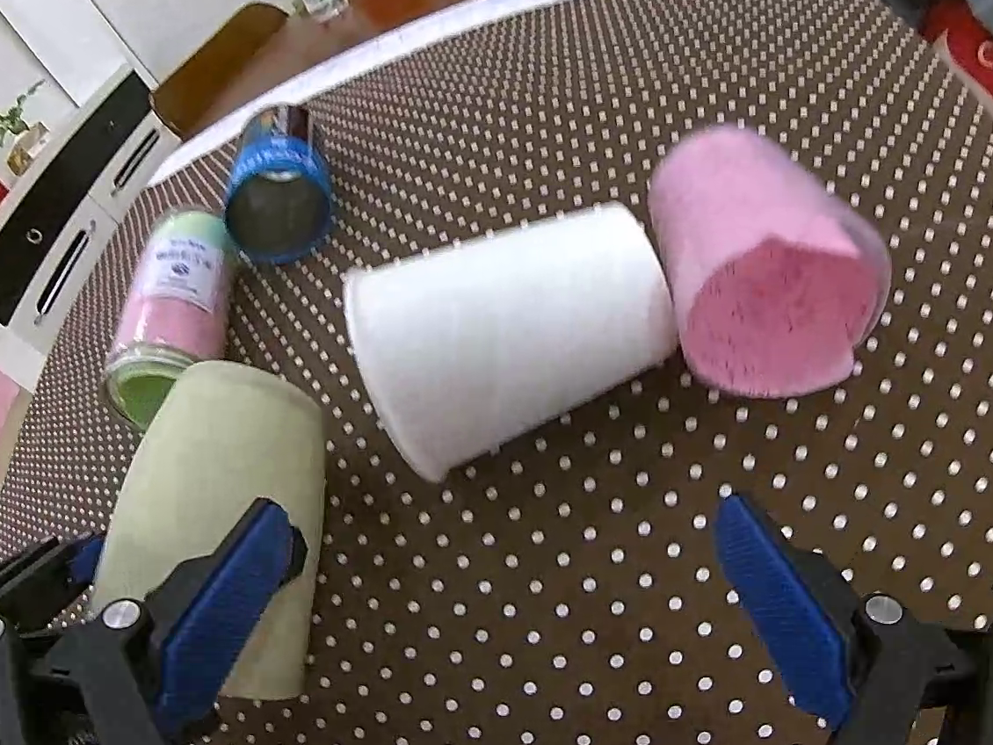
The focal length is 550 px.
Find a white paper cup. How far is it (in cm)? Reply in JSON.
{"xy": [482, 339], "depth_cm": 14.5}
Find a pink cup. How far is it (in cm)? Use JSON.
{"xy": [779, 279], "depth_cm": 12.9}
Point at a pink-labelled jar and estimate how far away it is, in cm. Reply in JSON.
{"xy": [179, 299], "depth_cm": 24.7}
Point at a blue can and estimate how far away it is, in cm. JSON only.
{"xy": [277, 216], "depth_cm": 29.5}
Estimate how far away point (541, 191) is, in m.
0.26
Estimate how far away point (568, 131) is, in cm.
27.8
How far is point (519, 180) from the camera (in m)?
0.27
